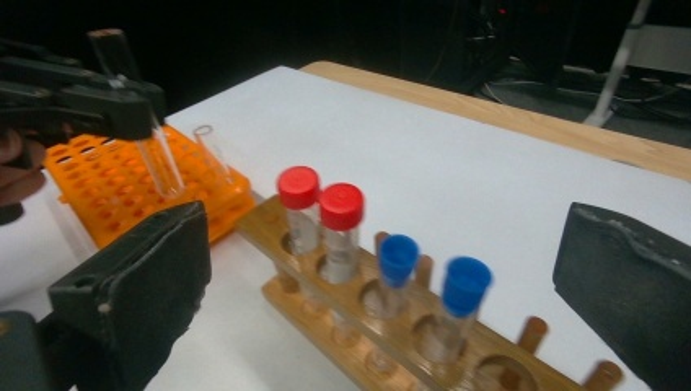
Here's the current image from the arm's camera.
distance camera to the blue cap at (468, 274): 12.9 centimetres.
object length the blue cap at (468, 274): 2.2 centimetres.
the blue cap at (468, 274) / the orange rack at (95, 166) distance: 38.7 centimetres.
